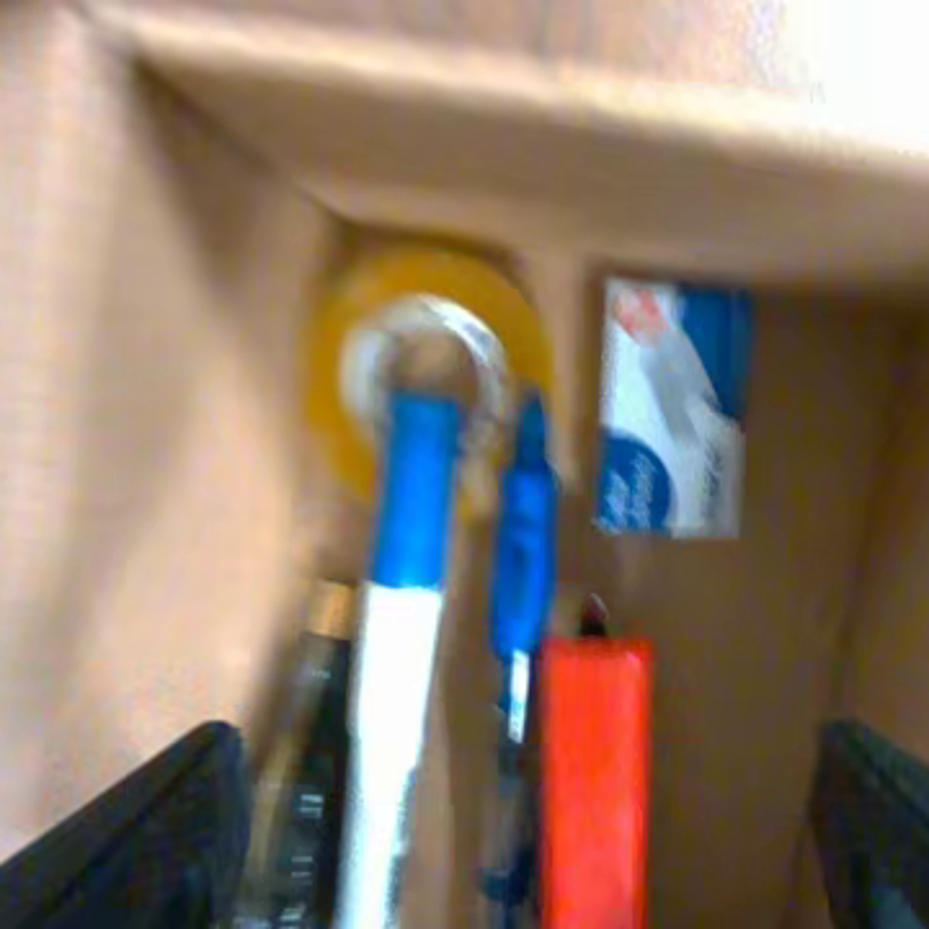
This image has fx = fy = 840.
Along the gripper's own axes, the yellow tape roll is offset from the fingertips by 30 mm to the left, 31 mm up and 104 mm forward.
